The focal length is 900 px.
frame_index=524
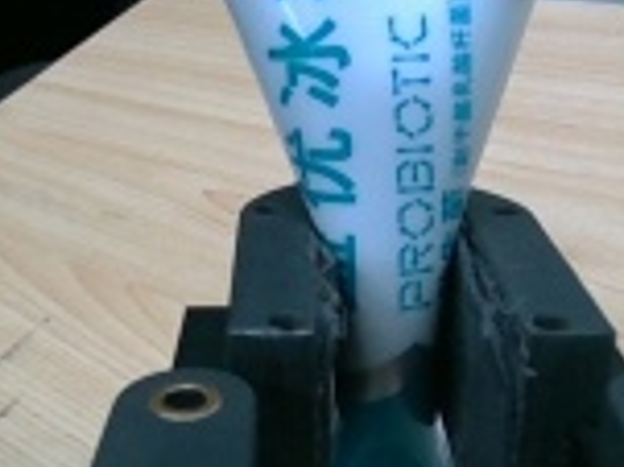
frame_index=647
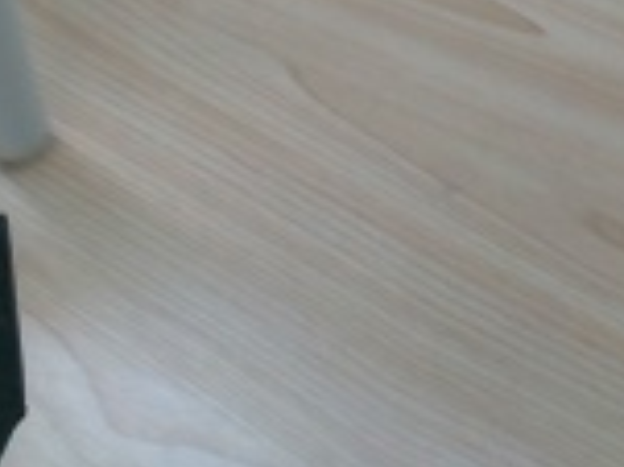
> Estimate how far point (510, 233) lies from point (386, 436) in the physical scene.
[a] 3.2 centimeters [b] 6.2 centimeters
b
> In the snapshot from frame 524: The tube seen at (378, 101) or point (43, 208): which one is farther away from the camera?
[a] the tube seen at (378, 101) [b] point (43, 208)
b
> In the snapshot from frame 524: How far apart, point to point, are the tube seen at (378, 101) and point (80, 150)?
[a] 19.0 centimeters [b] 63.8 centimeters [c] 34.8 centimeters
c
